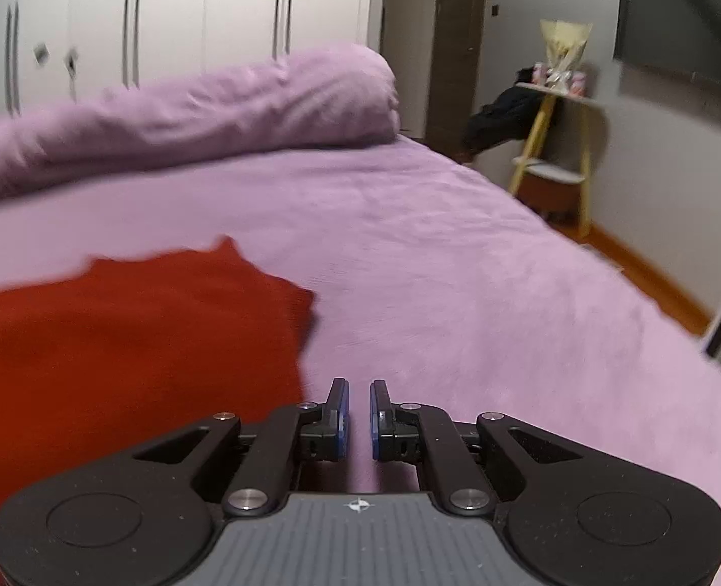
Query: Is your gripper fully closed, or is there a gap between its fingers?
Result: It is slightly open, with a narrow gap between the fingers.
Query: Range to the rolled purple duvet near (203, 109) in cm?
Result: 56.8 cm.
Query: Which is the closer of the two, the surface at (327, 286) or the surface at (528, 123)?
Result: The surface at (327, 286).
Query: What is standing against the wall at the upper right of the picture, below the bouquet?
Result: It is a small stand with slanted yellowish wooden legs and light-coloured shelves.
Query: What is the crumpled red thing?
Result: A piece of red fabric
